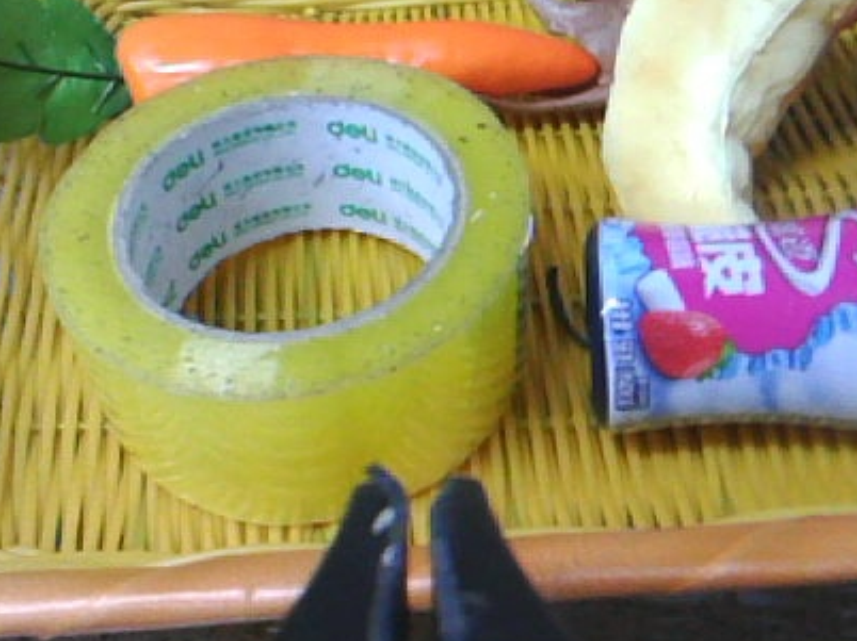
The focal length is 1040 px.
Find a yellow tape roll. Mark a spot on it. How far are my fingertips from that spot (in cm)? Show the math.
Where the fingertips would meet: at (411, 554), depth ≈ 11.7 cm
Yellow tape roll: at (261, 426), depth ≈ 20.7 cm
Ahead = object depth − fingertip depth = 20.7 − 11.7 = 9.0 cm
Right of the fingertips ≈ -2.9 cm
Down from the fingertips ≈ -0.1 cm
Total distance = √(ahead² + right² + down²) = √(9.0² + (-2.9)² + (-0.1)²) = 9.5 cm
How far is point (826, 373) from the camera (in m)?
0.215
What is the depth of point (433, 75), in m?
0.268
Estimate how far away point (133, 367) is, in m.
0.211
